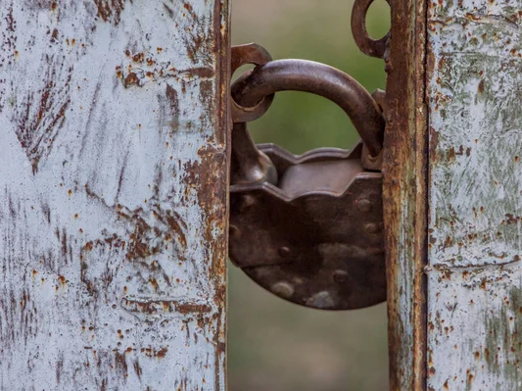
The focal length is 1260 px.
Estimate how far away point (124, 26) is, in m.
0.549
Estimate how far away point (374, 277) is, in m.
0.645
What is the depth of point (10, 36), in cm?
54.8
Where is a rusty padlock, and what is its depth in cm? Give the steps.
Location: (308, 195)
Edges: (286, 60), (329, 309)
Size in pixels = sqrt((329 - 286)**2 + (309 - 60)**2) = 253 px
Actual size ~ 12.8 cm
Depth = focal length * actual size / size in pixels = 1260 * 12.8 / 253 = 63.7 cm
